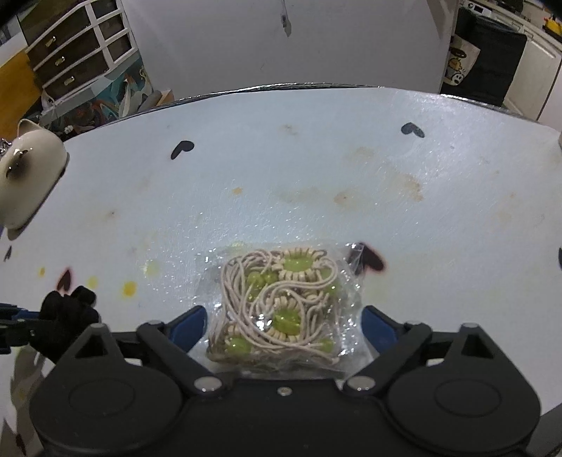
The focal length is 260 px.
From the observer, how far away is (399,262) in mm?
177

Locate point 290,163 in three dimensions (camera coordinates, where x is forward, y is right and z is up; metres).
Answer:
(0.233, 0.003, 0.074)

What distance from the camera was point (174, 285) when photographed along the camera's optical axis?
18.5 cm

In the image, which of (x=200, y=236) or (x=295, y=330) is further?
(x=200, y=236)

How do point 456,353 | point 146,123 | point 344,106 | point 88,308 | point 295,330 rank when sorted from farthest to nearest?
point 146,123, point 344,106, point 88,308, point 295,330, point 456,353

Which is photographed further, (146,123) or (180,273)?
(146,123)

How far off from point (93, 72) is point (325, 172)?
2.796ft

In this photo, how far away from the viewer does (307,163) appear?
0.757 ft

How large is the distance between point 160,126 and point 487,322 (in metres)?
0.413

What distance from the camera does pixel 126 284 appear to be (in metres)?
0.190

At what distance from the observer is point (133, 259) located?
0.659 feet

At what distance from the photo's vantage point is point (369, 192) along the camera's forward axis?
0.208 metres

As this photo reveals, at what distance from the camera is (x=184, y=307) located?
177 mm

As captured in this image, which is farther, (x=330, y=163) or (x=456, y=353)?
(x=330, y=163)

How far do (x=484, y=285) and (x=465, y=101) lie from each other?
28.6 cm

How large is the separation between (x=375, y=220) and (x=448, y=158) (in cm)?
12.3

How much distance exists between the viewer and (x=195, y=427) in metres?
0.040

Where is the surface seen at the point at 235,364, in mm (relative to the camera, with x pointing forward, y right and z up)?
(131, -29, -66)

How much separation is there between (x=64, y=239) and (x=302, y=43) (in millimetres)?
867

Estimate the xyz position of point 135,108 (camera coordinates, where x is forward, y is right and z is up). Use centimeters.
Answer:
(72.6, -54.2, 48.6)

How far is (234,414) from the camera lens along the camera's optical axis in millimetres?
46

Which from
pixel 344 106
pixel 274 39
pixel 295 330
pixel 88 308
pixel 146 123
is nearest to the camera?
pixel 295 330

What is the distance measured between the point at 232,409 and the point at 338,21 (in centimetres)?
94.9
